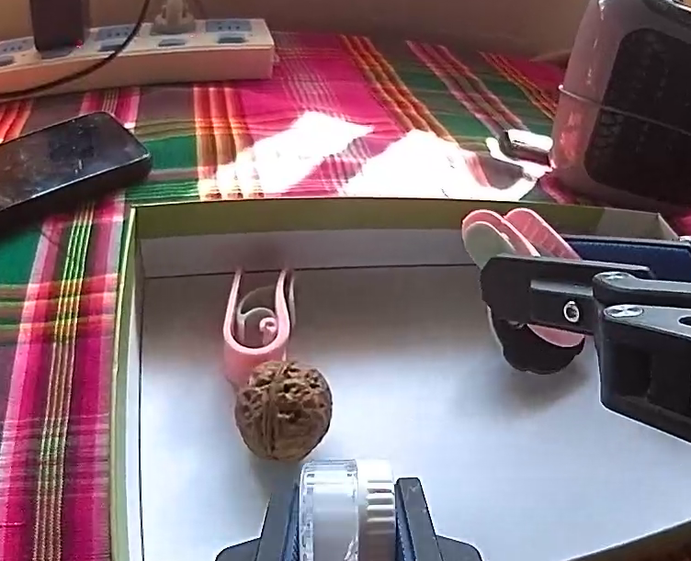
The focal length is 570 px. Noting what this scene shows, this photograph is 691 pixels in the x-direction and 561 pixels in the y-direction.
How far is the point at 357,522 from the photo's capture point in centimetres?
9.9

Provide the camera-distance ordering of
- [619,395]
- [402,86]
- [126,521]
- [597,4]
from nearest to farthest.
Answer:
1. [619,395]
2. [126,521]
3. [597,4]
4. [402,86]

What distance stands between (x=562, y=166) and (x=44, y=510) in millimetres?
306

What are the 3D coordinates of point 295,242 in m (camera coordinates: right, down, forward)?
(-0.019, -0.015, 0.217)

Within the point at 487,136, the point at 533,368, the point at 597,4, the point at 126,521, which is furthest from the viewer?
the point at 487,136

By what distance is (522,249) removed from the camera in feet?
0.53

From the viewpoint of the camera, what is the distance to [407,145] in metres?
0.33

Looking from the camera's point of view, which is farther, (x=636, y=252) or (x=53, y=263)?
(x=53, y=263)

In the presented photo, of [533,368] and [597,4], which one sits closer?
[533,368]

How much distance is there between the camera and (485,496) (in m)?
0.16

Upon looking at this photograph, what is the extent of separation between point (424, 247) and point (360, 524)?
0.15 metres

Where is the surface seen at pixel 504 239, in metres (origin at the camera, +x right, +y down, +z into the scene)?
(0.047, -0.013, 0.163)

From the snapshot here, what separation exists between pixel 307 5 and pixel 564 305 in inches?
18.08

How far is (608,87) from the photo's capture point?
270 mm

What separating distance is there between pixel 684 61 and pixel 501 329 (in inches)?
7.83

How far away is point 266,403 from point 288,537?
0.06 m

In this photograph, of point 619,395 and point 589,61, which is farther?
point 589,61

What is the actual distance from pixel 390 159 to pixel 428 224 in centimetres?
9.6

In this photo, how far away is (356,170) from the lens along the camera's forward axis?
0.969 ft

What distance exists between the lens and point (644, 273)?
0.387 feet

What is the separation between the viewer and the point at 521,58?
0.53 m

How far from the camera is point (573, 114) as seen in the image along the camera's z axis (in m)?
0.29

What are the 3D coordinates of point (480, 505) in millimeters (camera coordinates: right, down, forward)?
(42, 69, 161)
